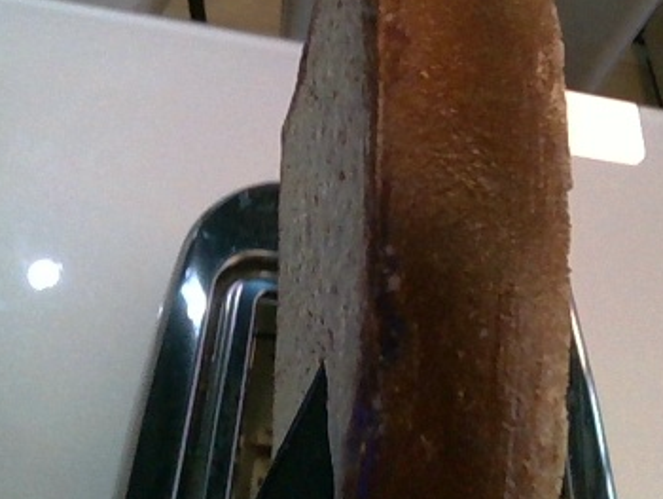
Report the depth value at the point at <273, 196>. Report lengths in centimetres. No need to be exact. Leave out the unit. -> 29
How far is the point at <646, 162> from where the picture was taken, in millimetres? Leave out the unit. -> 615
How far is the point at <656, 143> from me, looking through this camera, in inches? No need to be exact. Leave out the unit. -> 25
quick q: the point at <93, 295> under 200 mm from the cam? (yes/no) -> no
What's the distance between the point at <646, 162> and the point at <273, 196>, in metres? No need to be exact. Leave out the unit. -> 0.43
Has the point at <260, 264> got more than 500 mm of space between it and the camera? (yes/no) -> no
